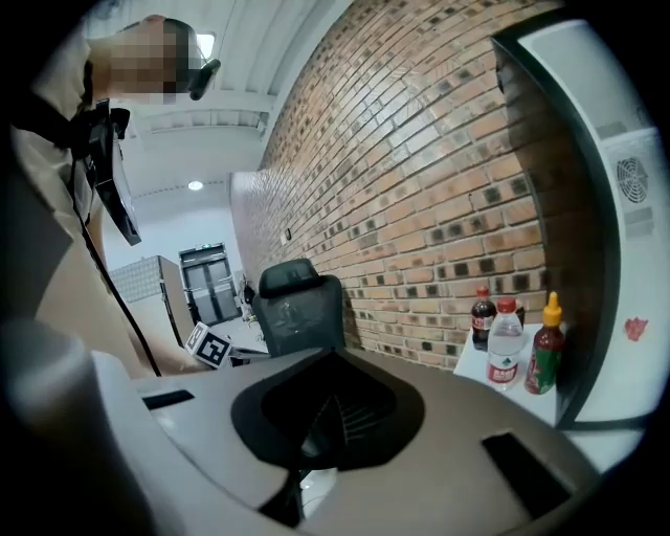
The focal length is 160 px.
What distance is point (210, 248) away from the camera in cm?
451.9

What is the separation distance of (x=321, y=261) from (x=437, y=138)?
825 millimetres

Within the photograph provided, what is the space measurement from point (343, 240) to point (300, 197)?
0.496 m

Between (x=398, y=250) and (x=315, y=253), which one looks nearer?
(x=398, y=250)

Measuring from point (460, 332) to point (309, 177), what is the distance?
1.060m

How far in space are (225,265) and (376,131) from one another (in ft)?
18.755

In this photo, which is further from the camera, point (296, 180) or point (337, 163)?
point (296, 180)

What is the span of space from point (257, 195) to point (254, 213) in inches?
13.06

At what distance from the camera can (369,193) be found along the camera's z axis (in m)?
0.592

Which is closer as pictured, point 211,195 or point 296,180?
point 296,180

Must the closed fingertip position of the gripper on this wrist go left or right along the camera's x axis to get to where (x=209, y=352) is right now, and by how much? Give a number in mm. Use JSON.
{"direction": "left", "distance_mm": 227}

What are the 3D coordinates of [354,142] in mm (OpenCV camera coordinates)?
(91, -531, 570)

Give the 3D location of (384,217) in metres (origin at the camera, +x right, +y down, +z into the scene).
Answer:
(0.196, -0.191, 0.569)

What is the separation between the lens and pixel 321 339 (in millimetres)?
764

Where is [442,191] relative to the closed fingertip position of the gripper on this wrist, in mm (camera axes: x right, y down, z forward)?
(325, -276, 275)

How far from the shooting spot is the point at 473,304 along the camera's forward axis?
14.85 inches

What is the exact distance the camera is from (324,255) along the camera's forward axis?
3.149ft

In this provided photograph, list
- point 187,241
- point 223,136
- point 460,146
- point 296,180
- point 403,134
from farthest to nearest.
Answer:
point 187,241 → point 223,136 → point 296,180 → point 403,134 → point 460,146

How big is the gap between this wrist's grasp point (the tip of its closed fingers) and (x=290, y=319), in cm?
76.6

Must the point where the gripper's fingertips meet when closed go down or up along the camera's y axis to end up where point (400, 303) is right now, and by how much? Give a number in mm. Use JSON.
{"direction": "down", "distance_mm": 89}

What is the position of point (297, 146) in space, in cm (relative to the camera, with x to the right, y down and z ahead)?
(-23.6, -82.0, 90.2)

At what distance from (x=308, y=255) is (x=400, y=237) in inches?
27.95

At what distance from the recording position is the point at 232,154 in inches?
52.26

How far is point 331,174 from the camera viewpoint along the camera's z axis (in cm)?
73.1

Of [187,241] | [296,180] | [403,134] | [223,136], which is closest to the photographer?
[403,134]

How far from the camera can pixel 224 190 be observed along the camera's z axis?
15.107 ft

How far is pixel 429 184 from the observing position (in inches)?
15.93
